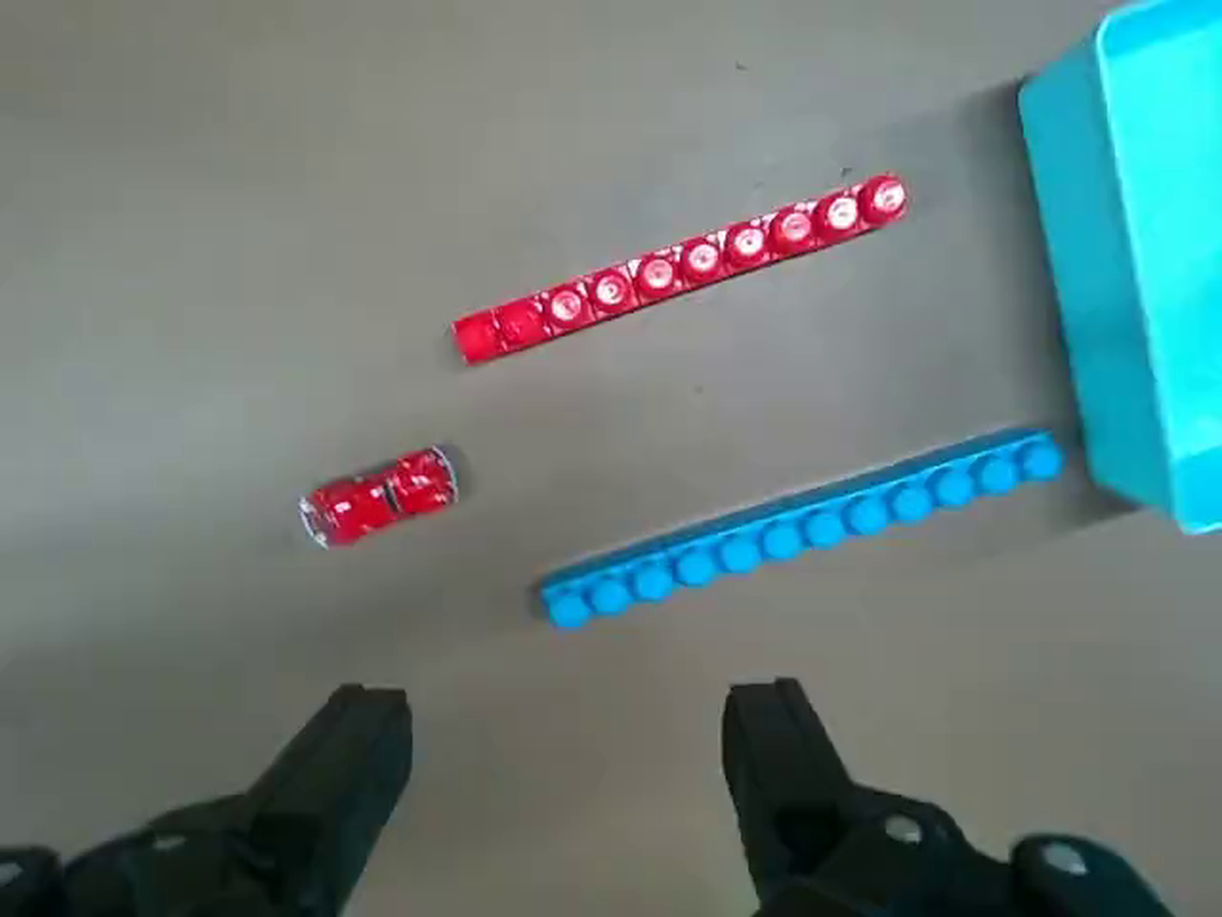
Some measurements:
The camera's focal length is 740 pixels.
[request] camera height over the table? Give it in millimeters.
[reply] 544mm.
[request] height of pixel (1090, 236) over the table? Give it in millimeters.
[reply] 55mm.
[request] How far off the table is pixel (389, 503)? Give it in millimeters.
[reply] 34mm.
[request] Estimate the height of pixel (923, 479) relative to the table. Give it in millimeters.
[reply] 30mm.
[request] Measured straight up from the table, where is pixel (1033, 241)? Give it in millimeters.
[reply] 0mm.
